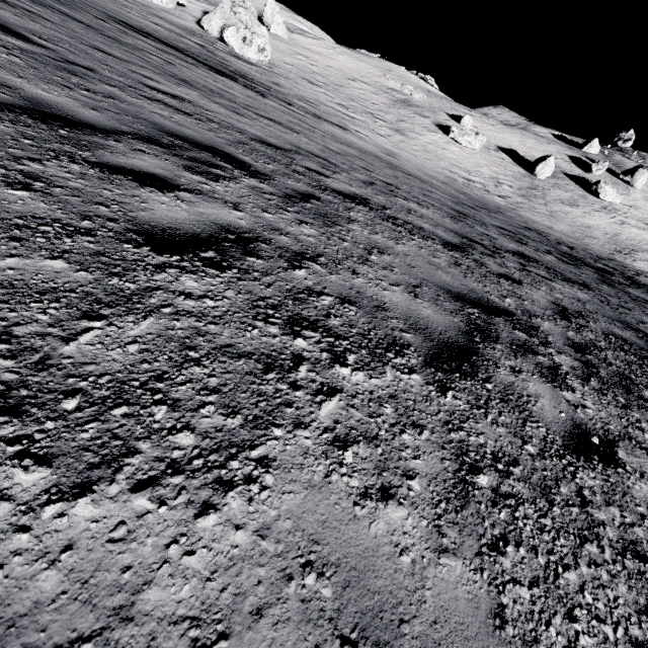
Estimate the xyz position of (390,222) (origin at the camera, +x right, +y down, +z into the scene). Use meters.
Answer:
(1.12, -1.72, 5.49)

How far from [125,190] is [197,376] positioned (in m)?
1.85

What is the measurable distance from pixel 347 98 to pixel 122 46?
24.7 metres

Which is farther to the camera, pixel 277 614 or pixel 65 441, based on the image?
pixel 65 441

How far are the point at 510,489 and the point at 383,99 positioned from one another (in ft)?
128

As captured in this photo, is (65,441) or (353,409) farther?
(353,409)

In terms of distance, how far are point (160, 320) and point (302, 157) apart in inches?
250

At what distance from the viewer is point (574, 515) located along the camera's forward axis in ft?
5.69

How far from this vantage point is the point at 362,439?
1.53m

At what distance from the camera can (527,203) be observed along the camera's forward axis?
27781 millimetres

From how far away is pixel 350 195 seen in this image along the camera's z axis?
584 centimetres

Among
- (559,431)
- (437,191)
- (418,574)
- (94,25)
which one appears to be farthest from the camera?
(437,191)

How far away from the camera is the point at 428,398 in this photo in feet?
6.58

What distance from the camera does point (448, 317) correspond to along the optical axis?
318 centimetres

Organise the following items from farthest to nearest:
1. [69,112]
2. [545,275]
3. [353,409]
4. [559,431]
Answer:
[545,275]
[69,112]
[559,431]
[353,409]

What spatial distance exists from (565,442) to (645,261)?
33694mm

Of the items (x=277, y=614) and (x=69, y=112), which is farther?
(x=69, y=112)

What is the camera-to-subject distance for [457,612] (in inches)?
43.8

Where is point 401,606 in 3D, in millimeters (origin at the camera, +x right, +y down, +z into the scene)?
(252, 920, 1054)

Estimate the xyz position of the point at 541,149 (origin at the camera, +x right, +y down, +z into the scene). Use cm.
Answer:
(2732, -2197, 4075)

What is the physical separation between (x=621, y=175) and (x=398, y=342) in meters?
56.8

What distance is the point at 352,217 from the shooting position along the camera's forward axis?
4688mm

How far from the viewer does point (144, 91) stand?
5469mm
